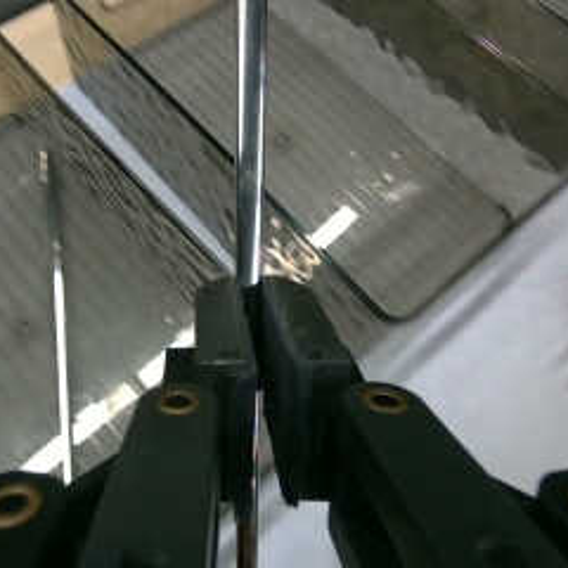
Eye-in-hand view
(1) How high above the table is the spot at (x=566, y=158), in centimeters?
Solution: 5.4
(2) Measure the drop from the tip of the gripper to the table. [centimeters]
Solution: 15.3
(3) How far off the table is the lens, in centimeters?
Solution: 26.0
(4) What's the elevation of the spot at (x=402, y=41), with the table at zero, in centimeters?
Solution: 4.8
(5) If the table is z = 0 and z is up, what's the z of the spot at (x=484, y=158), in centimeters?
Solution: 2.1
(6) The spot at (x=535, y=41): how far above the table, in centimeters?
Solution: 6.1
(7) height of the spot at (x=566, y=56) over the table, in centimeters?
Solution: 6.3
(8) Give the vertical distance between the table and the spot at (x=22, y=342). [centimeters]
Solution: 0.0
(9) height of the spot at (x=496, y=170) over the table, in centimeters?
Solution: 2.0
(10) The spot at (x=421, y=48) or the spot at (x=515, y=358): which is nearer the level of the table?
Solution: spot at (x=515, y=358)
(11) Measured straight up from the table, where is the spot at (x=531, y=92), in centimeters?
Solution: 7.1
